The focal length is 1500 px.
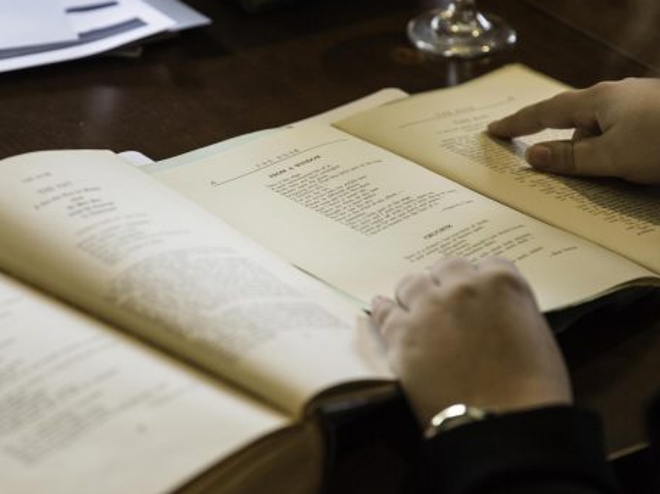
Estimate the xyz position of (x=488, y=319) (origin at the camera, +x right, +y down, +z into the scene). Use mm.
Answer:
(91, 42, 876)

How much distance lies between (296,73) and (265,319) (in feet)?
1.58

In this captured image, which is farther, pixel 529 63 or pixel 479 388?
pixel 529 63

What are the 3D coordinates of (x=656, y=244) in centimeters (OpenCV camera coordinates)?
(22, 0, 102)

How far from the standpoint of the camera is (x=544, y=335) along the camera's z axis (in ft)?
2.91

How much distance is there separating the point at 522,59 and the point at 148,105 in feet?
1.11

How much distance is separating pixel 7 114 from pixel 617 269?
0.51 m

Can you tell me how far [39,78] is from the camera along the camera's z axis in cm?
126

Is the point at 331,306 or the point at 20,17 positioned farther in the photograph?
the point at 20,17

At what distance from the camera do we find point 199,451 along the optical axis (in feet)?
2.41

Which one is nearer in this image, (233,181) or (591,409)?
(591,409)

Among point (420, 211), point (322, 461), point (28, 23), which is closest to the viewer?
point (322, 461)

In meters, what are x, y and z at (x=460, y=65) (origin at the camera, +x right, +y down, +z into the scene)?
(0.11, -0.16, 1.31)

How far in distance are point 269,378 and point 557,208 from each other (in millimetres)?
338

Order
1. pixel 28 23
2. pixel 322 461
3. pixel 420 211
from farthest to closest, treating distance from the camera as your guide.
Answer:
pixel 28 23 > pixel 420 211 > pixel 322 461

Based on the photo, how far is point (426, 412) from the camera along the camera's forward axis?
83cm

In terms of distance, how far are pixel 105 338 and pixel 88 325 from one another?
0.05 ft

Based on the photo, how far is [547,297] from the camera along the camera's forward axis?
94 centimetres

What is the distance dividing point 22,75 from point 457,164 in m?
0.39

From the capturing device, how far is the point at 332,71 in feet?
4.25

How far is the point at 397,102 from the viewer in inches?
47.0

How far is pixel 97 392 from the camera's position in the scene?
769 mm

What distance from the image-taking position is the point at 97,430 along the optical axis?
2.43ft
